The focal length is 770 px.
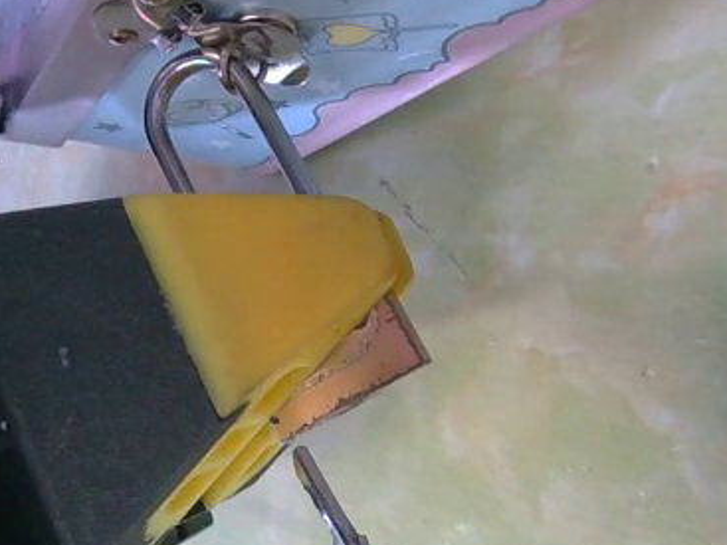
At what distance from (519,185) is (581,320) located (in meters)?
0.031

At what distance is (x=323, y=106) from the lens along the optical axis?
0.583 feet

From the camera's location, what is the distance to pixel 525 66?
0.515 ft

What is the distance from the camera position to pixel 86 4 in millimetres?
129

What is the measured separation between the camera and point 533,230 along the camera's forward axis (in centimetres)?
15.1

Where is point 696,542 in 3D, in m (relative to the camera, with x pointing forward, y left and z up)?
(0.118, -0.053, -0.043)

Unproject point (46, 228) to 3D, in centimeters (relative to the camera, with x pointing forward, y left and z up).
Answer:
(11.5, 4.6, 0.6)

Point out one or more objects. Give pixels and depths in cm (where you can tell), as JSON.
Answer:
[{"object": "key", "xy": [333, 522]}, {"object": "padlock", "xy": [361, 365], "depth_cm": 12.8}]

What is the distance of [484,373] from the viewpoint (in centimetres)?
15.8

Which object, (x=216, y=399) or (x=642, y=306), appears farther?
(x=642, y=306)

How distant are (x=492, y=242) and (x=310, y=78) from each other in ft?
0.165

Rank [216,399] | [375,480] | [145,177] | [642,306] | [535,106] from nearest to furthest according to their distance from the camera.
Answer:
1. [216,399]
2. [642,306]
3. [535,106]
4. [375,480]
5. [145,177]

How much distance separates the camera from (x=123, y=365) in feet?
0.363

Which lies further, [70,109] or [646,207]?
[70,109]

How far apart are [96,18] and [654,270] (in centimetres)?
10.3

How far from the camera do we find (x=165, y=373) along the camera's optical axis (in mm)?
109

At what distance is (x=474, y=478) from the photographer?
157 mm
